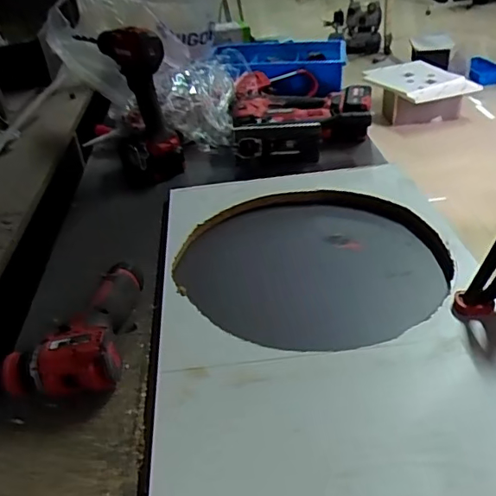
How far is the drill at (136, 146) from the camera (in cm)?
93.2
